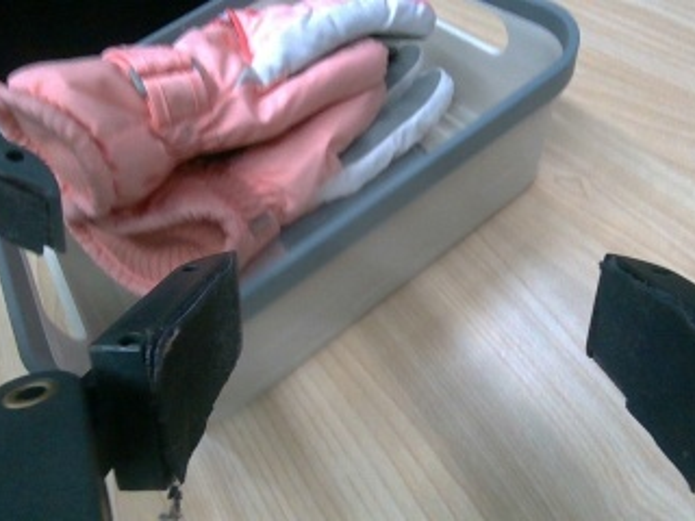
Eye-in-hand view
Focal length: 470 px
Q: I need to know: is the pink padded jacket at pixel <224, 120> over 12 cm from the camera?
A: Yes
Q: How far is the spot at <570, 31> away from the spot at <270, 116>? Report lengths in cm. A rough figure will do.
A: About 14 cm
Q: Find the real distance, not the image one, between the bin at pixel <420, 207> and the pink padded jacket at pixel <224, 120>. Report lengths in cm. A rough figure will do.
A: About 9 cm
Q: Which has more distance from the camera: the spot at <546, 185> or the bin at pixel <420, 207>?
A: The spot at <546, 185>
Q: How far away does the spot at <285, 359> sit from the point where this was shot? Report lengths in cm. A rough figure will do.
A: About 22 cm
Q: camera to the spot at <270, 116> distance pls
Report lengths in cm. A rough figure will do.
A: About 20 cm
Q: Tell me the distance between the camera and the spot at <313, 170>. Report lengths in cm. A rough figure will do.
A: About 22 cm
